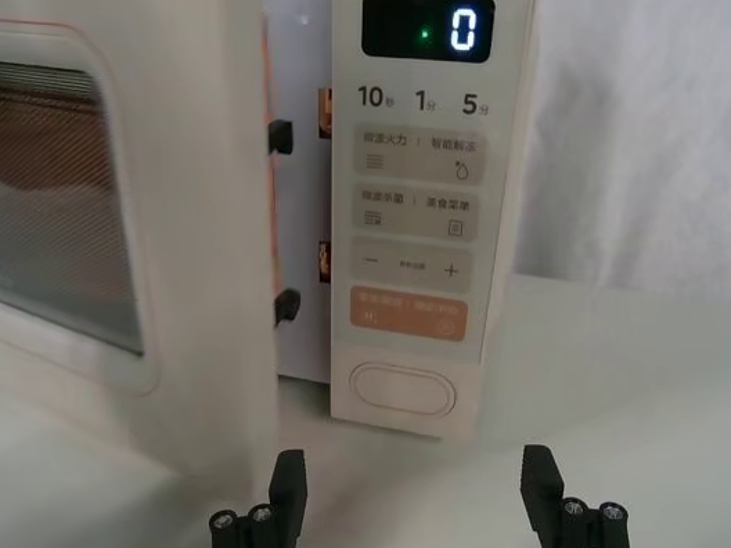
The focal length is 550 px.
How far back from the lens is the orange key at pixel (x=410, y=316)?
Roughly 270 mm
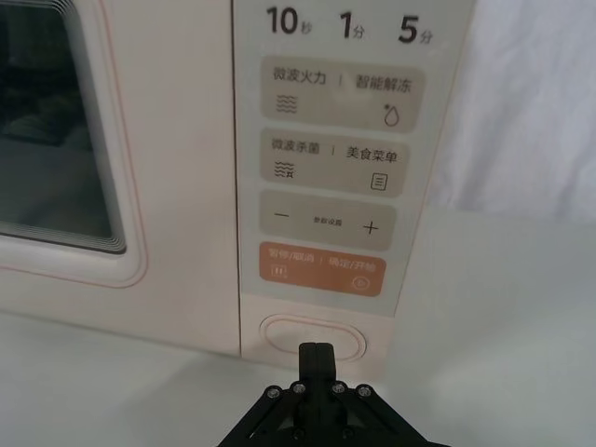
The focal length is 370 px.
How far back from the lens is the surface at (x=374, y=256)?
Roughly 164 mm
